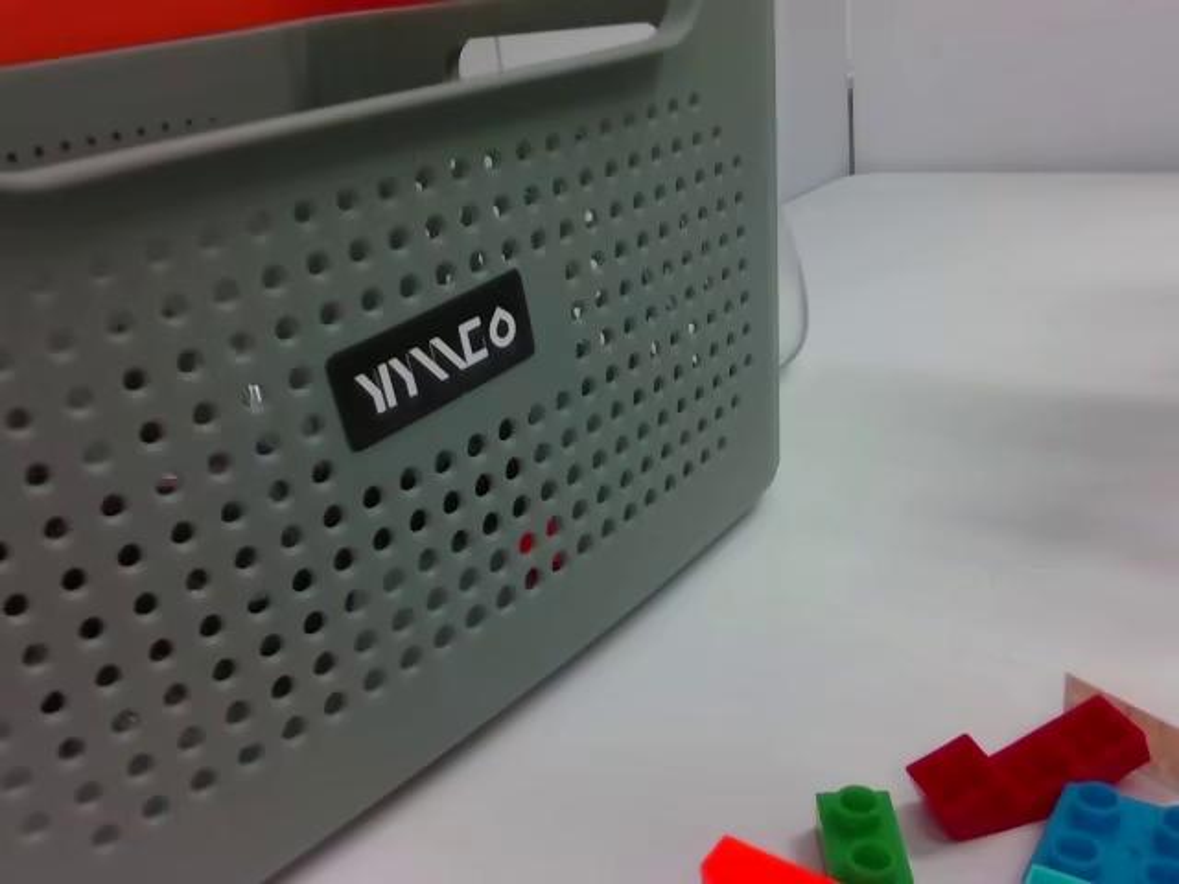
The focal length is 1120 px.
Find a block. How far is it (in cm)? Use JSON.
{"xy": [861, 842], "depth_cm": 22.6}
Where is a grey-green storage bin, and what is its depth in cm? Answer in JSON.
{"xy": [288, 571], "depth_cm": 23.0}
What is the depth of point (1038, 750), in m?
0.247
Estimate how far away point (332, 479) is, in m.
0.233
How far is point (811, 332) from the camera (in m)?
0.561
